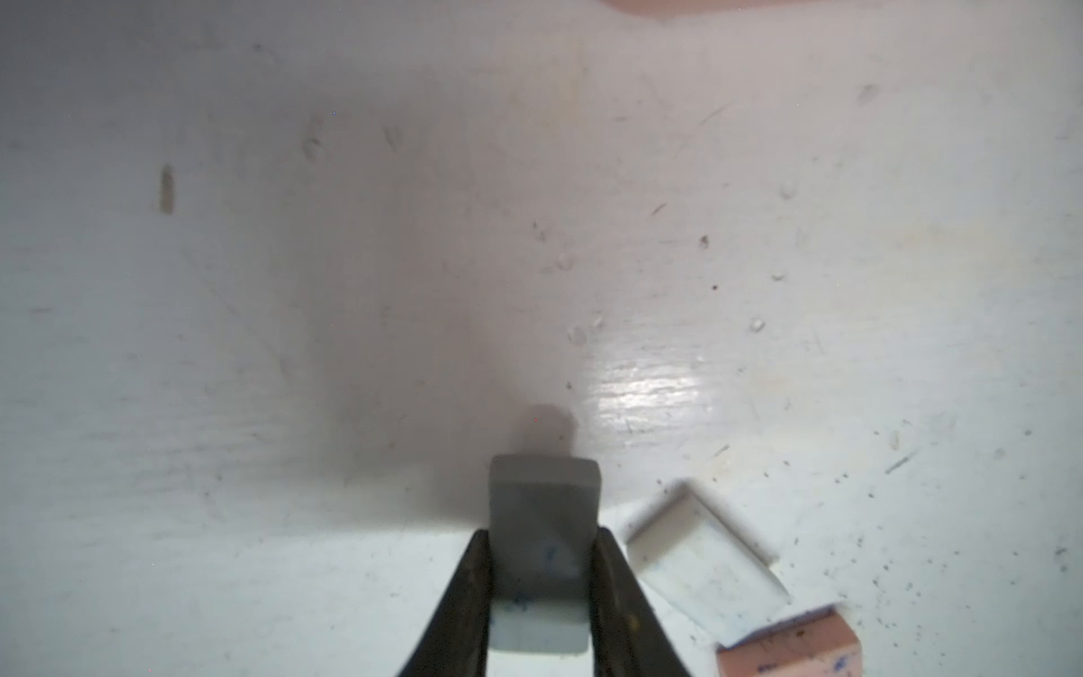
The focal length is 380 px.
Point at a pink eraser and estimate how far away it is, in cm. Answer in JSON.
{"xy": [791, 647], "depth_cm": 12.5}
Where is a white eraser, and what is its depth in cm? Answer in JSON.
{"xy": [703, 563], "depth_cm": 10.3}
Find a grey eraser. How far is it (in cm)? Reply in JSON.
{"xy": [544, 515], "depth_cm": 8.3}
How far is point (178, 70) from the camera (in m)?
0.065
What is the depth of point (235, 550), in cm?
9.8
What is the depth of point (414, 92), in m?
0.070
